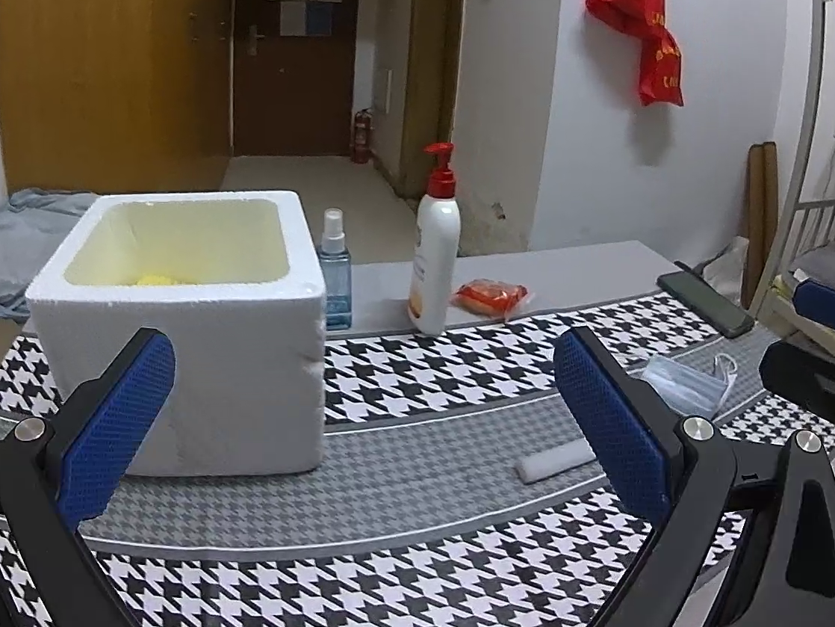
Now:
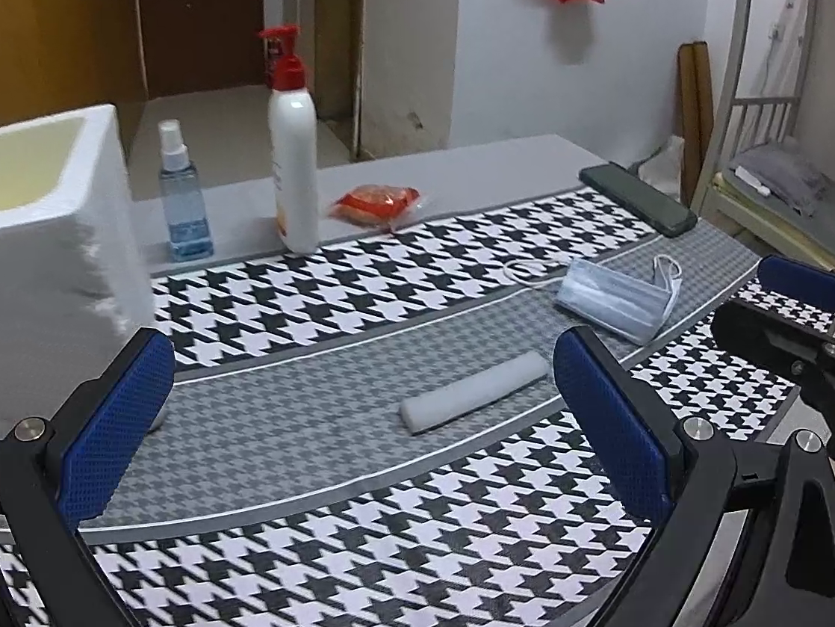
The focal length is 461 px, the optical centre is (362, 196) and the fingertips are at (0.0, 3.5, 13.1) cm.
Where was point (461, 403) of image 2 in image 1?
[562, 462]
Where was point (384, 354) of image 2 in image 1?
[502, 422]
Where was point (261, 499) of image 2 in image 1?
[406, 528]
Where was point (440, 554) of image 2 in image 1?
[544, 572]
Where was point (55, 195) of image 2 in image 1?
[292, 277]
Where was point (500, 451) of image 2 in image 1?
[589, 499]
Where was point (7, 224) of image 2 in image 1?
[258, 297]
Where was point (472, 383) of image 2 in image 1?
[570, 448]
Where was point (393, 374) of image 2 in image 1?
[509, 438]
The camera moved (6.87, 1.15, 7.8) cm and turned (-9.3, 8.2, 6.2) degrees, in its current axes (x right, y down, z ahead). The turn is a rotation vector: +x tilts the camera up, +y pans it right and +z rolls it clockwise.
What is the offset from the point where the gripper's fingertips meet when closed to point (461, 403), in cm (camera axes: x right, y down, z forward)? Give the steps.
Same point in image 1: (562, 462)
Lens distortion: too large to triangulate
Depth by eye ≈ 26.4 cm
Right of the camera ≈ 6.2 cm
Down from the camera ≈ 12.9 cm
From the fingertips = (right, down, depth) - fingertips = (6.2, 12.9, 26.4) - (0.0, 3.5, 13.1) = (6.2, 9.4, 13.3) cm
Between the fingers? no
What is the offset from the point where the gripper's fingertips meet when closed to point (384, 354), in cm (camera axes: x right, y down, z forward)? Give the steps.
Same point in image 1: (502, 422)
Lens distortion: too large to triangulate
Depth by eye ≈ 31.3 cm
Right of the camera ≈ 1.5 cm
Down from the camera ≈ 11.2 cm
From the fingertips = (right, down, depth) - fingertips = (1.5, 11.2, 31.3) - (0.0, 3.5, 13.1) = (1.5, 7.7, 18.2) cm
Between the fingers? no
